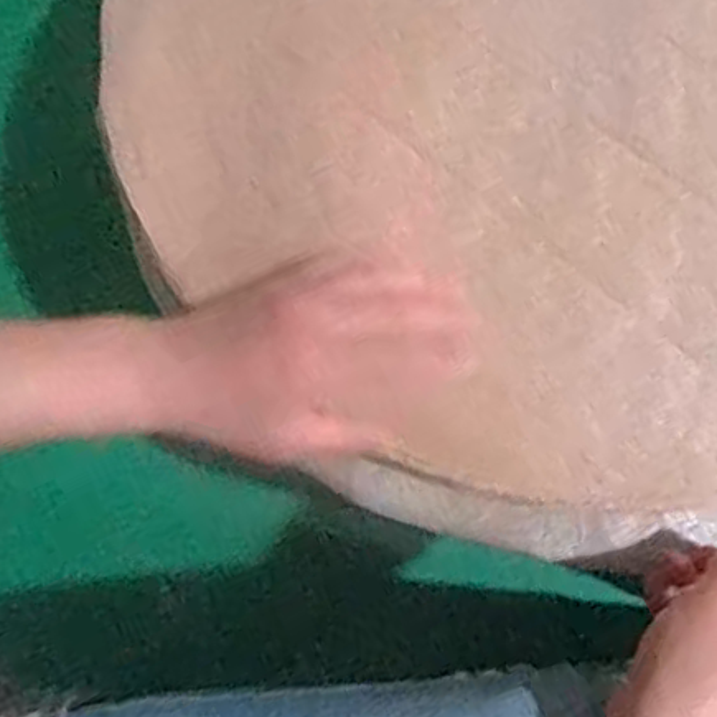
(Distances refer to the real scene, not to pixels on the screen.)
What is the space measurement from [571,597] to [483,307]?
1.231ft

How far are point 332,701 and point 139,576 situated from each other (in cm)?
42.2

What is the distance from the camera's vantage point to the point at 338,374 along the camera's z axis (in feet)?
1.388

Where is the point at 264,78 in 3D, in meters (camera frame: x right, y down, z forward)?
(-0.049, -0.154, 0.516)

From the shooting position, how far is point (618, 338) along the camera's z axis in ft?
1.470

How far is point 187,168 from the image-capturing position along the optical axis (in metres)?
0.501

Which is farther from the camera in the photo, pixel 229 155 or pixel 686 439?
pixel 229 155

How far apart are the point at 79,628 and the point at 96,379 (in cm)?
46.6

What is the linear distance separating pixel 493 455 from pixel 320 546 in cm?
38.8

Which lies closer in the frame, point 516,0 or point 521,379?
point 521,379

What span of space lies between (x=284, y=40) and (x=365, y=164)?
0.091m

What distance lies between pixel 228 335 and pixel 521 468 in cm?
15.1

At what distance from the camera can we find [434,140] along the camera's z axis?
49.6 cm

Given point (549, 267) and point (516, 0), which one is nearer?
point (549, 267)

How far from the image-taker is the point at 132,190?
0.501m

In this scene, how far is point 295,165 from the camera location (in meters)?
0.496

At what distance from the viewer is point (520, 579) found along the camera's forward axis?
75.4cm

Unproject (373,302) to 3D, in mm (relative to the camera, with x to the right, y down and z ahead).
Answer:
(9, -26, 423)

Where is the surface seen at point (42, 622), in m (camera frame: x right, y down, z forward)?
(-0.256, 0.217, 0.807)

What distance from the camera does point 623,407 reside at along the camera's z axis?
43.8cm

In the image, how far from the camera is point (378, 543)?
2.595ft
